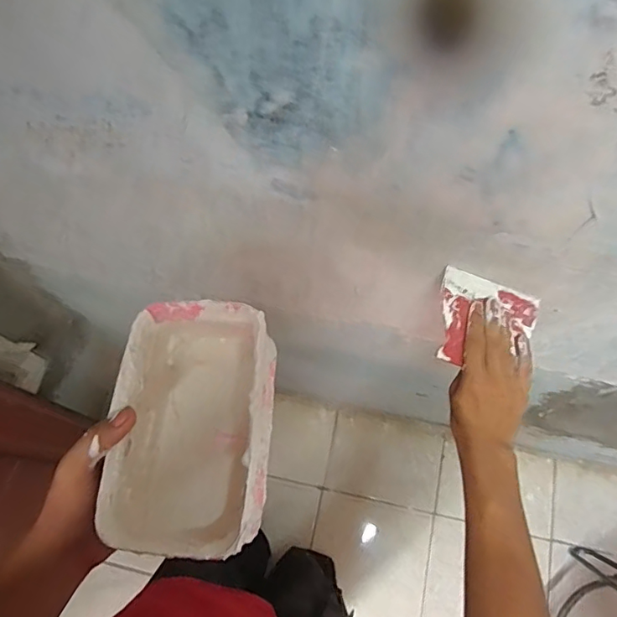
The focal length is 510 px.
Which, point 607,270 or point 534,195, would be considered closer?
point 534,195

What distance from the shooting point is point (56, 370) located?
117.6 cm

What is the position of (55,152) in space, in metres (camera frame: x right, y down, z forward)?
(-0.269, -0.166, 0.547)

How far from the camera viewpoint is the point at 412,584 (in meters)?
1.24

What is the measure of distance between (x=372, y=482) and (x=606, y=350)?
0.80 m

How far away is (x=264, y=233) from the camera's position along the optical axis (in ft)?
2.03

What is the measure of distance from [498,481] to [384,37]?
40.7cm

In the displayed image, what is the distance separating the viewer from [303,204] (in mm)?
531

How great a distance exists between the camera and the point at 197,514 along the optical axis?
415 mm

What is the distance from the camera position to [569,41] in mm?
303

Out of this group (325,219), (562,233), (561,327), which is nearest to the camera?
(562,233)

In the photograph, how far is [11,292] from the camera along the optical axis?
3.299ft

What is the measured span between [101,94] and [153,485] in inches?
13.27

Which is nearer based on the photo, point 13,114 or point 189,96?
point 189,96

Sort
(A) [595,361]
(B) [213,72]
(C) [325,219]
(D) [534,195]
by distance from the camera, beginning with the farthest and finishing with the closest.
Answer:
(A) [595,361]
(C) [325,219]
(D) [534,195]
(B) [213,72]

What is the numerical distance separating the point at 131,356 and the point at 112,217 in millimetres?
331

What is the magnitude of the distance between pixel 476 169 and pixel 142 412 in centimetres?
34.0

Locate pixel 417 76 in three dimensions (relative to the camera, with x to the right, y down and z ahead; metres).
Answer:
(0.075, -0.158, 0.350)

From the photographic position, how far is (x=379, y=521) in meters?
1.32

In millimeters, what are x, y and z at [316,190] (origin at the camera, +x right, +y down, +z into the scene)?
(8, -116, 505)

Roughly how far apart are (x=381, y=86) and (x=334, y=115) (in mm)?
52

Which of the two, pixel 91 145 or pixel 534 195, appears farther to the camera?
pixel 91 145

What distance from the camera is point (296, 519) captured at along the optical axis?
4.379ft
